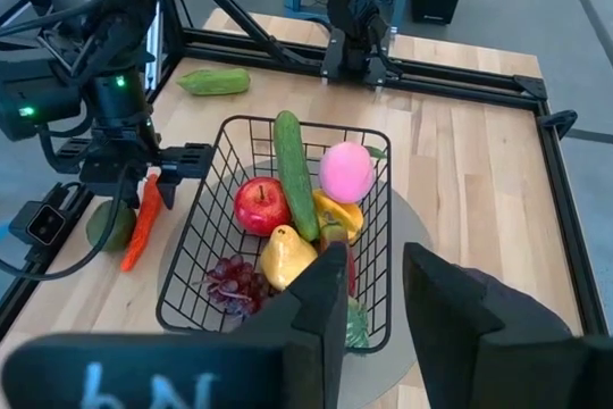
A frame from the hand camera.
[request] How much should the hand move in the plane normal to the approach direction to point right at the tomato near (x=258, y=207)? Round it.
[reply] 11 centimeters to the left, 12 centimeters down
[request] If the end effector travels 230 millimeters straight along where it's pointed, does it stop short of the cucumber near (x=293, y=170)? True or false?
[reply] true
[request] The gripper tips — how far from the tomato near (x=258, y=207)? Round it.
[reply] approx. 39 centimeters
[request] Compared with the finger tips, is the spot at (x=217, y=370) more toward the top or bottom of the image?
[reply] bottom
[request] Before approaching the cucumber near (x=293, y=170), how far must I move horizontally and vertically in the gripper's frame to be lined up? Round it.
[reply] 6 centimeters to the left, 7 centimeters down
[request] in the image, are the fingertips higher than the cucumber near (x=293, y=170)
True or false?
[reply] false
